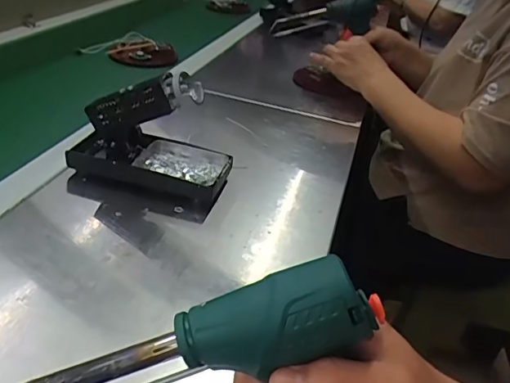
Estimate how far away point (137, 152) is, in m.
0.44
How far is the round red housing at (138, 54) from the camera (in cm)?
87.3
